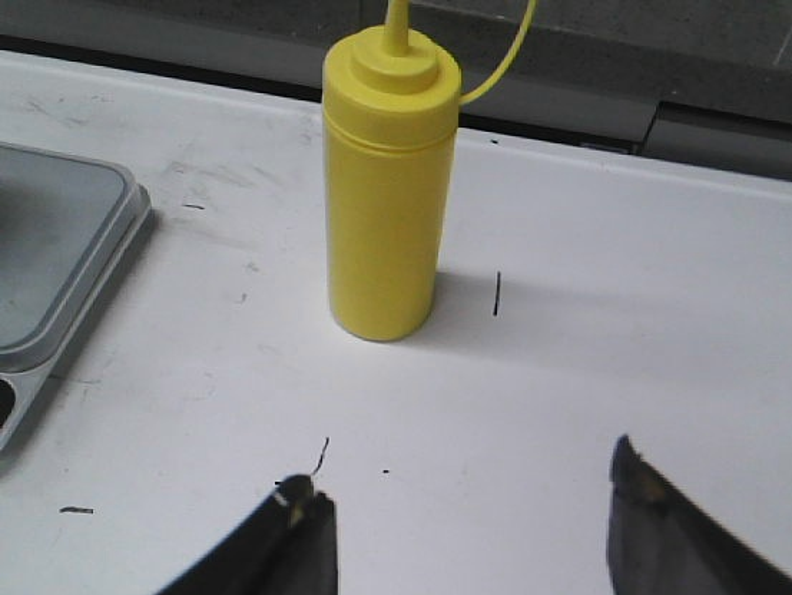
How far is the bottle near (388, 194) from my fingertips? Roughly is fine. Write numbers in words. nine inches
